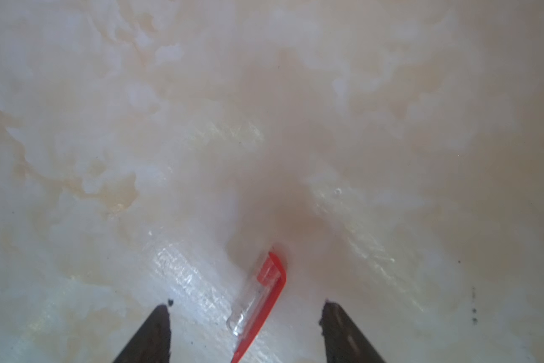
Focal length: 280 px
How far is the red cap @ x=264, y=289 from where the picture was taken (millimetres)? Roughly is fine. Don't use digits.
One hundred twenty-eight millimetres
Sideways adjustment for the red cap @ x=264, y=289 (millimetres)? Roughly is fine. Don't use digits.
Right: ten millimetres
